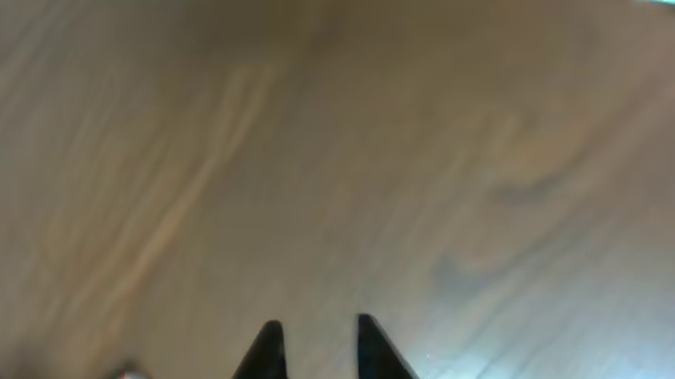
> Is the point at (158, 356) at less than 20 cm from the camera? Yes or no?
No.
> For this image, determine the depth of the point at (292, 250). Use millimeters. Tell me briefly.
From the lens, the point at (292, 250) is about 377 mm away.
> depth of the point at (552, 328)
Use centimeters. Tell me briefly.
The distance between the lens and the point at (552, 328) is 33.9 cm.
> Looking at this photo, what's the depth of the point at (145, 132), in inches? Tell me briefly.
The distance from the camera to the point at (145, 132) is 16.0 in.
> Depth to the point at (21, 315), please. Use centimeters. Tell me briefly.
The point at (21, 315) appears at a camera distance of 42.2 cm.
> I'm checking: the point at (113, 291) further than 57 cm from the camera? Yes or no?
No.
